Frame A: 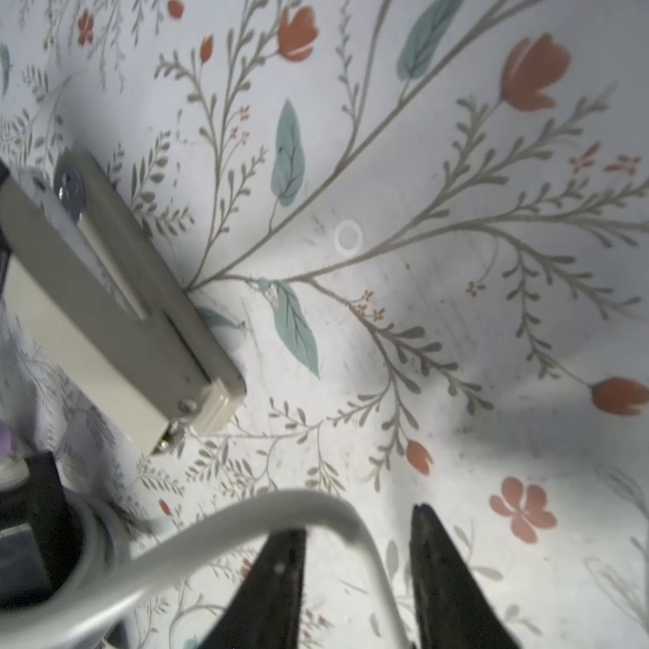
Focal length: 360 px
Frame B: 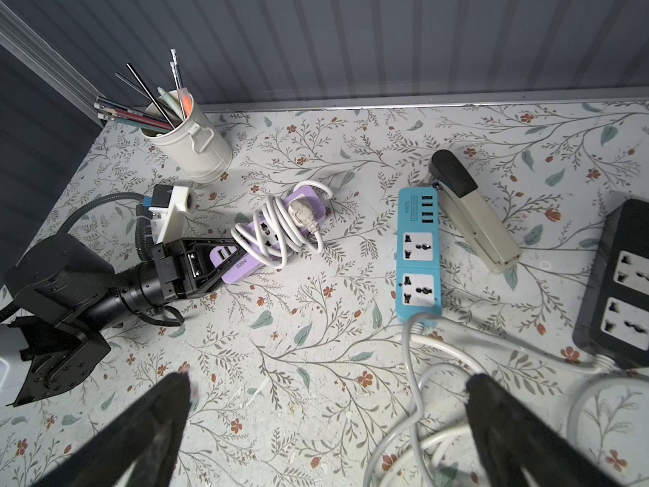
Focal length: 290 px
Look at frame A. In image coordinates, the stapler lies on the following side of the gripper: left.
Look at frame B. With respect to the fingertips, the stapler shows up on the right side of the frame.
